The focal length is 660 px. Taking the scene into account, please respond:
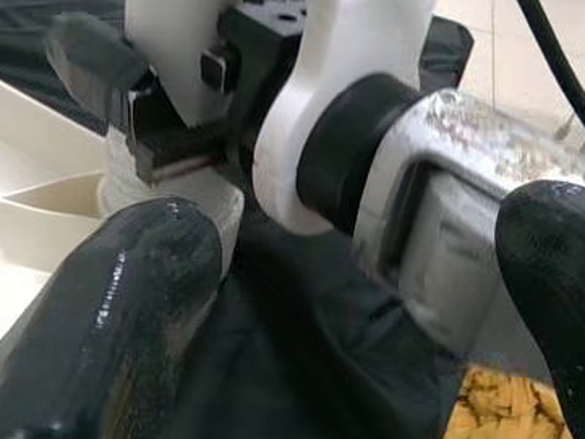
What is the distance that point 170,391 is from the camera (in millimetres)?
82

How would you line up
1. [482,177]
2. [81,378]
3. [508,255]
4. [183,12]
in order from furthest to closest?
1. [183,12]
2. [482,177]
3. [508,255]
4. [81,378]

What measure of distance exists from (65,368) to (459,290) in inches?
4.27

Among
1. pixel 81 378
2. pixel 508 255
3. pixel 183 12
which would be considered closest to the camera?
pixel 81 378

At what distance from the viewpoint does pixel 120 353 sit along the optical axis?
6.4cm

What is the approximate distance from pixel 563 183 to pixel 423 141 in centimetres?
5.6

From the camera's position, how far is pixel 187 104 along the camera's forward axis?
0.210 m

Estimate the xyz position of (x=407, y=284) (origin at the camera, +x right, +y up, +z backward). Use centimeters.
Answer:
(2.9, -1.6, -16.5)

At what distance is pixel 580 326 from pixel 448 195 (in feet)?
0.236

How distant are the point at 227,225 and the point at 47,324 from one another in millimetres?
180

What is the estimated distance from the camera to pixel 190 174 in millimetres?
213

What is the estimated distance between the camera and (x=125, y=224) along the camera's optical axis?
0.285 ft

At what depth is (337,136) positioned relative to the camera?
0.166 meters

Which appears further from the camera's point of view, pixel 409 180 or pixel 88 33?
pixel 88 33

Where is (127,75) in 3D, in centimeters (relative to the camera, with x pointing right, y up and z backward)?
(-4.9, 4.3, -19.3)

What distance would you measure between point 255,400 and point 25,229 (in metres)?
0.099

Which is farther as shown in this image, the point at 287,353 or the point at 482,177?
the point at 287,353

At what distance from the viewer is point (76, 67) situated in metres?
0.206

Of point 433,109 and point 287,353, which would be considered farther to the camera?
point 287,353

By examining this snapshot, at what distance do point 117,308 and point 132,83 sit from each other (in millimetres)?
136

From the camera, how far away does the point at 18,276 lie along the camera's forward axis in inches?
8.93

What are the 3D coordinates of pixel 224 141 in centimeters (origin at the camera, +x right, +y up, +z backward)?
(-2.1, 2.4, -20.2)

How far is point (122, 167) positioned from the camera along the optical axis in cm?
22.4
